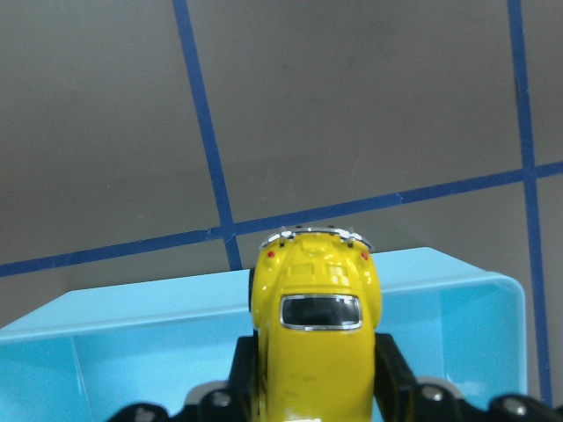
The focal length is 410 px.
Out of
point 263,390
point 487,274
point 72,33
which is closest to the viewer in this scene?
point 263,390

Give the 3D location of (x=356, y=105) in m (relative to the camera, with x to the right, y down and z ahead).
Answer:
(0.055, -0.080, 0.308)

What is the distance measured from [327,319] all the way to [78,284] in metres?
0.27

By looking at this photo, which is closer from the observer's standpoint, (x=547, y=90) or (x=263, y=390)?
(x=263, y=390)

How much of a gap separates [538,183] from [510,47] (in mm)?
107

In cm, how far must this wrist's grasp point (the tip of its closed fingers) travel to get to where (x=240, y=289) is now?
12.2

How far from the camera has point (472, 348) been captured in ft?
0.96

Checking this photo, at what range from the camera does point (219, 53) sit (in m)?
0.30

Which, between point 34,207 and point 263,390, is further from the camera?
point 34,207

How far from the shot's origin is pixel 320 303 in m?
0.14

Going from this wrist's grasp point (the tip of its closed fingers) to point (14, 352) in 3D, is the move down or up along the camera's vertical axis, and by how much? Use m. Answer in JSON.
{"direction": "down", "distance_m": 0.036}

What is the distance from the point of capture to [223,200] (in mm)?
320

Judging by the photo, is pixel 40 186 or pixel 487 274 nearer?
pixel 487 274

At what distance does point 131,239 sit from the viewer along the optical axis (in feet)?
1.06

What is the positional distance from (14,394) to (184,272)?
13.5 cm

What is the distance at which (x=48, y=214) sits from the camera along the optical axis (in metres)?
0.32

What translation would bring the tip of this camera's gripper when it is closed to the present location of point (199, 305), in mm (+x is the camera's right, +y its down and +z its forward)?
(-62, -1, 87)

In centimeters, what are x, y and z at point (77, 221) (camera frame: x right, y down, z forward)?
(-16.1, 0.9, 32.1)

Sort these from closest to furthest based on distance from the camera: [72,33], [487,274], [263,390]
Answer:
1. [263,390]
2. [487,274]
3. [72,33]

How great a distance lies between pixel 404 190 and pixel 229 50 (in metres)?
0.17

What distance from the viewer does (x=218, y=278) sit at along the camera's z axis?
31.1 centimetres

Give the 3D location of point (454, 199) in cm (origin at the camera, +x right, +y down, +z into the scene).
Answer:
(13.5, -0.9, 32.2)

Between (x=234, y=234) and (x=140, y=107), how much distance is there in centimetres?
11.9

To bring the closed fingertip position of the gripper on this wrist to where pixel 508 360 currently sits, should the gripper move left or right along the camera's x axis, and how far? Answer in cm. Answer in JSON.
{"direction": "right", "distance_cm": 12.5}

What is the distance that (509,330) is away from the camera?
0.797 feet

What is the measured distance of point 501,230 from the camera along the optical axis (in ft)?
1.07

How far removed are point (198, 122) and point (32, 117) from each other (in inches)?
4.89
